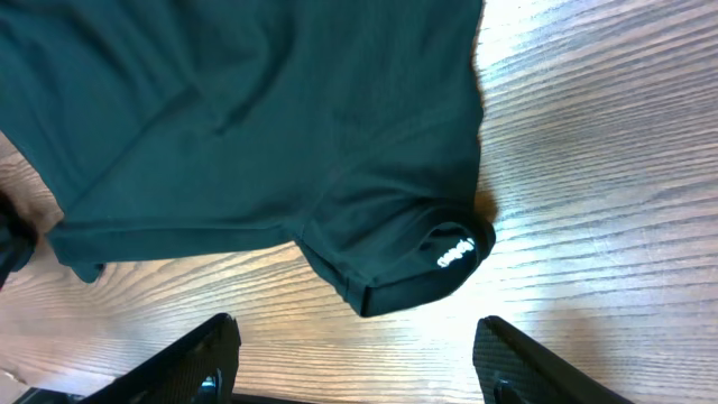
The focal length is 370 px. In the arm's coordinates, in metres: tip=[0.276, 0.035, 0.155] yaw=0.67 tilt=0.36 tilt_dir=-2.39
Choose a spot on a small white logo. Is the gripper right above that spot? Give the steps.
Small white logo: at (465, 246)
Going straight down, the gripper lands at: (447, 150)
Error right in the picture: about 0.019 m
Error up in the picture: about -0.058 m
Picture right, in the arm's axes = (cos(yaw), sin(yaw)) = (cos(0.67), sin(0.67)) = (0.784, 0.621)
Picture up, in the arm's axes = (-sin(yaw), cos(yaw)) = (-0.621, 0.784)
Move = error right * picture right + error up * picture up = 0.019 * (0.784, 0.621) + (-0.058) * (-0.621, 0.784) = (0.051, -0.034) m
Target = tip + move = (0.276, 0.035) + (0.051, -0.034) = (0.327, 0.001) m
Length of the move = sqrt(0.051^2 + (-0.034)^2) = 0.061 m
Lined up (within 0.02 m)? 0.061 >= 0.02, so no
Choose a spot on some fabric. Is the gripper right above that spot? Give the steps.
Fabric: at (228, 125)
Going straight down, the gripper lands at: (447, 150)
Error right in the picture: about -0.169 m
Error up in the picture: about 0.000 m
Picture right, in the arm's axes = (cos(yaw), sin(yaw)) = (cos(0.67), sin(0.67)) = (0.784, 0.621)
Picture up, in the arm's axes = (-sin(yaw), cos(yaw)) = (-0.621, 0.784)
Move = error right * picture right + error up * picture up = -0.169 * (0.784, 0.621) + 0.000 * (-0.621, 0.784) = (-0.132, -0.105) m
Target = tip + move = (0.276, 0.035) + (-0.132, -0.105) = (0.144, -0.070) m
Length of the move = sqrt((-0.132)^2 + (-0.105)^2) = 0.169 m
Lined up (within 0.02 m)? 0.169 >= 0.02, so no
